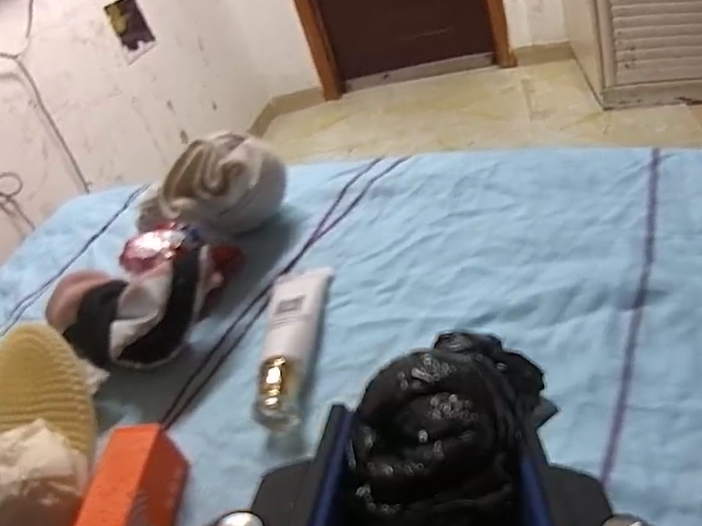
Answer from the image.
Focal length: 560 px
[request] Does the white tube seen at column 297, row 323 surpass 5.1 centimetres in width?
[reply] No.
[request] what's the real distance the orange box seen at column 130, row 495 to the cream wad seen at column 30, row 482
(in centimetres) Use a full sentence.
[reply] The cream wad seen at column 30, row 482 lies at a distance from the orange box seen at column 130, row 495 of about 3.9 centimetres.
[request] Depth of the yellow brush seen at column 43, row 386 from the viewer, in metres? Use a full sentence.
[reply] The range from the camera to the yellow brush seen at column 43, row 386 is 0.194 metres.
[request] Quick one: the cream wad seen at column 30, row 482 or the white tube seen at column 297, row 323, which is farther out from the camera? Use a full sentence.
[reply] Ranking the white tube seen at column 297, row 323 and the cream wad seen at column 30, row 482 by depth, the farther comes out as the white tube.
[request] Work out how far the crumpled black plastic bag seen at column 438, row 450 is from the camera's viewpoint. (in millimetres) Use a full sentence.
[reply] Relative to the camera, the crumpled black plastic bag seen at column 438, row 450 sits at a depth of 96 millimetres.
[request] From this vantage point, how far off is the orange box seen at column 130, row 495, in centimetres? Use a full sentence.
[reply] The orange box seen at column 130, row 495 has a depth from the camera of 15.7 centimetres.
